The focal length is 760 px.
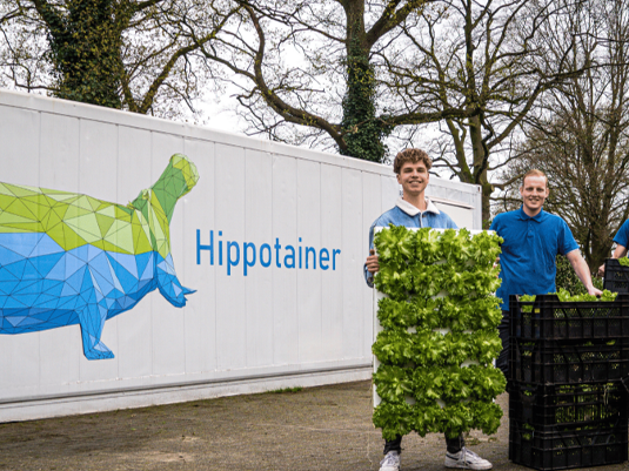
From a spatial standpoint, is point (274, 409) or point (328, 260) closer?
point (274, 409)

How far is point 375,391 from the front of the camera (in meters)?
4.38

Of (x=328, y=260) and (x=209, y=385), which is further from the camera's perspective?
(x=328, y=260)

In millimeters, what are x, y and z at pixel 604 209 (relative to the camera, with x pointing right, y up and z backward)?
(7996, 712, -21122)

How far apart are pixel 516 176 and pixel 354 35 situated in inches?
278

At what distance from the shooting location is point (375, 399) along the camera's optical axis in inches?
175

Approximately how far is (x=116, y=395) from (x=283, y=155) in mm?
3249

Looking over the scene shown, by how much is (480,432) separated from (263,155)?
3.77 m

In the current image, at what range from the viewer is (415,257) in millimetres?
4372

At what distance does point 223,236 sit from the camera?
7.70m

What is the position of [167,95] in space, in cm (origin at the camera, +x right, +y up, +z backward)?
(-338, 322, -1725)

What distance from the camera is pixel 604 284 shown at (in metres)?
5.31

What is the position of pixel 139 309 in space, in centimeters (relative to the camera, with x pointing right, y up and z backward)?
(-159, -67, -682)

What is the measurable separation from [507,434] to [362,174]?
447cm

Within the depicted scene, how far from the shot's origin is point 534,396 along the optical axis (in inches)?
177

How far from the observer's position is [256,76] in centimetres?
1944

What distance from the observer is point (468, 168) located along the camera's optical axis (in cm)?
2324

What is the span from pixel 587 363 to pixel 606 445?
1.74 feet

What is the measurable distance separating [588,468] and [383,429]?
4.25 ft

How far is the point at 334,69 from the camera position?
1896 cm

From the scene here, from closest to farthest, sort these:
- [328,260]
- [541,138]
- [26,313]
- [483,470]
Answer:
[483,470] < [26,313] < [328,260] < [541,138]

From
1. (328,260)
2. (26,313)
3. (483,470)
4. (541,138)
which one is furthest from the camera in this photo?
(541,138)
